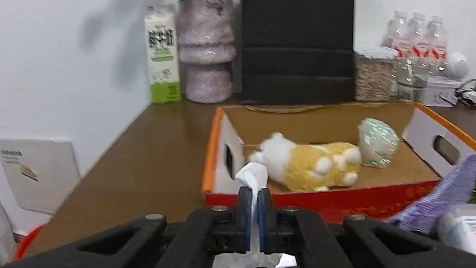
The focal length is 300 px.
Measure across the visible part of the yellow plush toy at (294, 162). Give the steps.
Actual size ≈ 13.6 cm
Endpoints: (250, 156), (357, 172)
Size in the image = √((357 − 250)² + (172 − 156)²) = 108 px
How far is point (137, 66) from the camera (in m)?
0.784
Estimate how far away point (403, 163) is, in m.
0.416
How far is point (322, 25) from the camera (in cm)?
63.3
